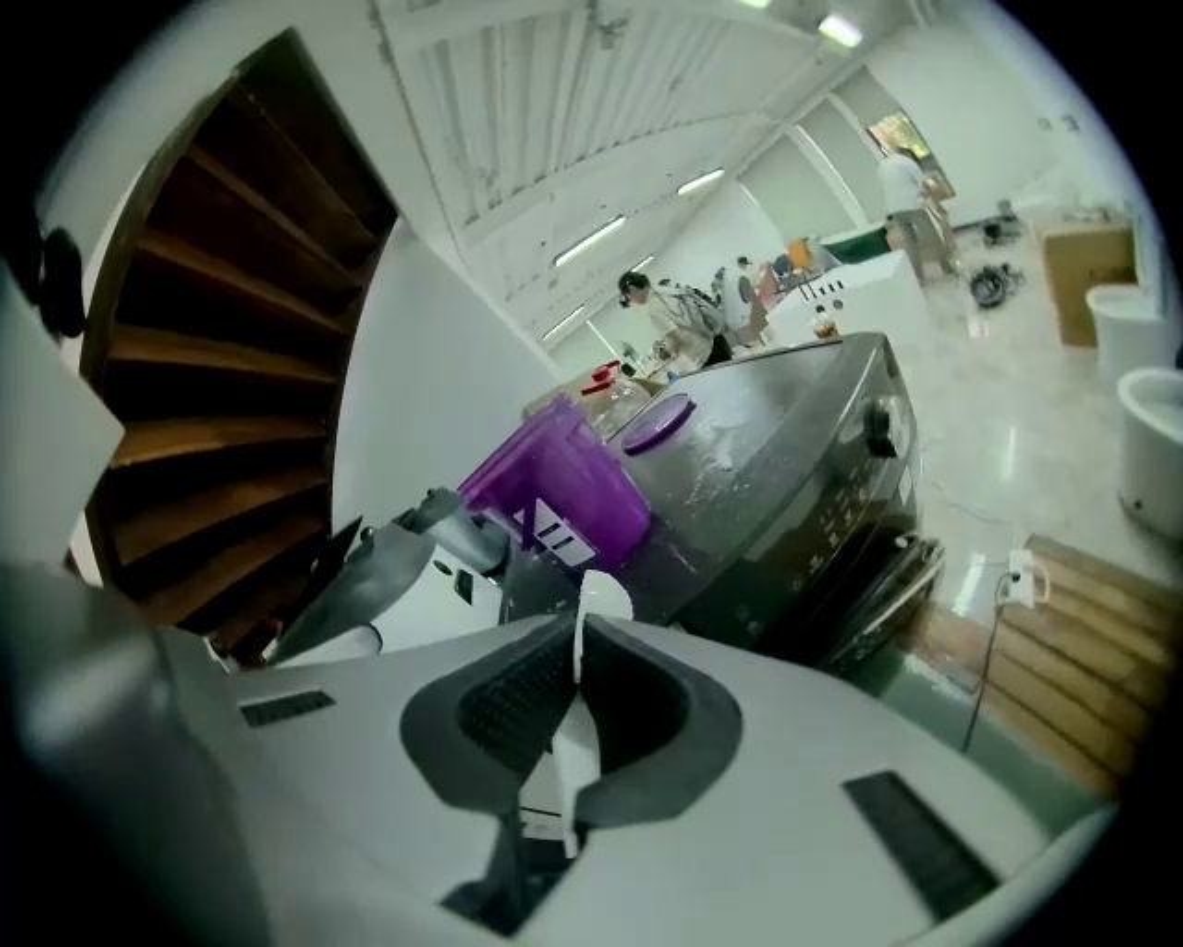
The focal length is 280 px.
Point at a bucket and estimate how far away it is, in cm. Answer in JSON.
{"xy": [557, 485], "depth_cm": 23.8}
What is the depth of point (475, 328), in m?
1.396
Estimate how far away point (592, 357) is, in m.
6.133
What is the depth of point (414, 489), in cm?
145.9
